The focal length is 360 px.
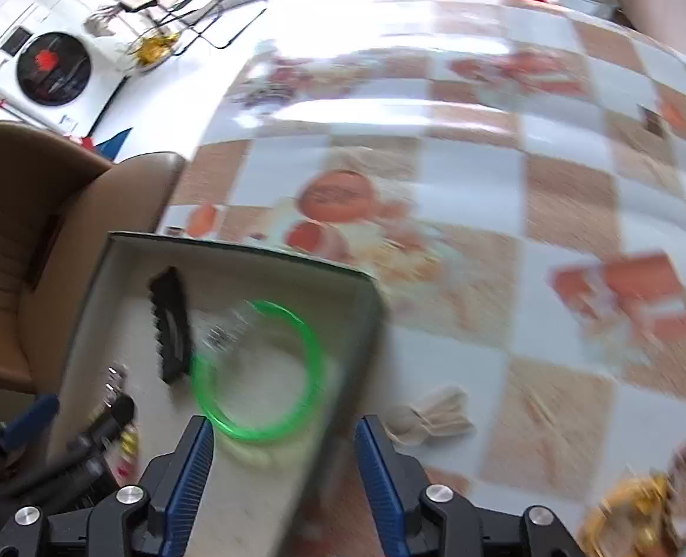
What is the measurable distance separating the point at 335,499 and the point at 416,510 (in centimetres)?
11.2

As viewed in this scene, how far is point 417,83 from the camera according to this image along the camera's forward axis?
241mm

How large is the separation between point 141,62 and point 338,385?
2467mm

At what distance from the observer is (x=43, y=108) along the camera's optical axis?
129.7 cm

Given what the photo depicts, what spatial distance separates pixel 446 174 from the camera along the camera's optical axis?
8.27 inches

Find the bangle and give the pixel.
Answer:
[310, 357]

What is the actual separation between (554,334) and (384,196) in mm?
124

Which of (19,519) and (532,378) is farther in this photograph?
(532,378)

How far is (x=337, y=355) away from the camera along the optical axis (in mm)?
185

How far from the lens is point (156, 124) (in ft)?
4.522

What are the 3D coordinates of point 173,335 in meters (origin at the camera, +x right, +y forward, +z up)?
(-0.108, 0.211, -0.035)

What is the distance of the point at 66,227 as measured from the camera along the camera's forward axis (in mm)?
547

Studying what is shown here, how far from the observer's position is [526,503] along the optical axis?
134mm

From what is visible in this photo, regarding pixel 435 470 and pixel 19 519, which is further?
pixel 435 470

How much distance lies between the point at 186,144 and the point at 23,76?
1.225 m

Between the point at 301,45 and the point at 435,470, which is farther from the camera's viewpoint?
the point at 301,45

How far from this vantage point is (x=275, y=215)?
23.6 centimetres

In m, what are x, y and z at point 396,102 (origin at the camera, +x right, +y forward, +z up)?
(0.043, 0.241, 0.129)

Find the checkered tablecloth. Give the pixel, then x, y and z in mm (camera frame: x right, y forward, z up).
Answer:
[557, 198], at (128, 184, 51)
